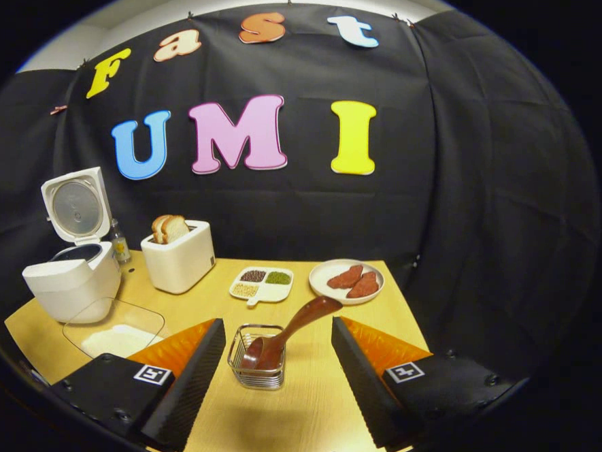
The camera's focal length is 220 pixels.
- Can you estimate how far point (x=232, y=248) is from point (x=291, y=276)?
A) 24.9 inches
B) 13.1 inches
- B) 13.1 inches
- Can you estimate how far point (x=121, y=155) is from point (x=254, y=301)?
A) 4.3 inches
B) 17.6 inches
C) 8.7 inches
D) 35.3 inches
- D) 35.3 inches
- Can you estimate how far point (x=345, y=121) is from point (x=264, y=383)?
A) 32.5 inches
B) 65.0 inches
C) 130.0 inches
D) 260.1 inches
- A) 32.5 inches
